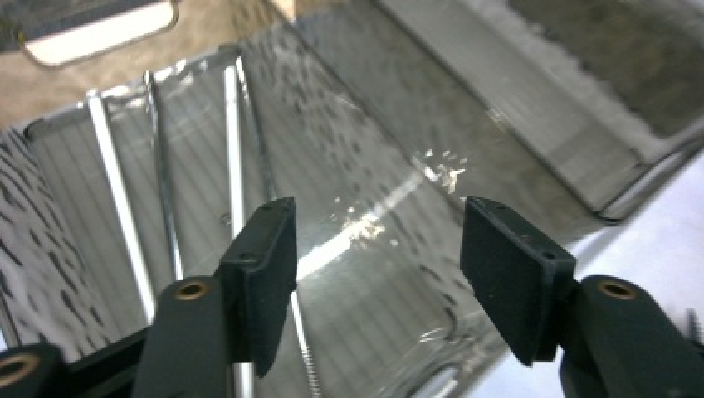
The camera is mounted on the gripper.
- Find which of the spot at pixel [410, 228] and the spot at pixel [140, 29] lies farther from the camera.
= spot at pixel [140, 29]
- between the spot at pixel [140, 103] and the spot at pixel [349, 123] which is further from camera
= spot at pixel [140, 103]
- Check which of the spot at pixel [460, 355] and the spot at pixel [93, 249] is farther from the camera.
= spot at pixel [93, 249]
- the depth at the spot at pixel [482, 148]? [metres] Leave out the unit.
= 0.189
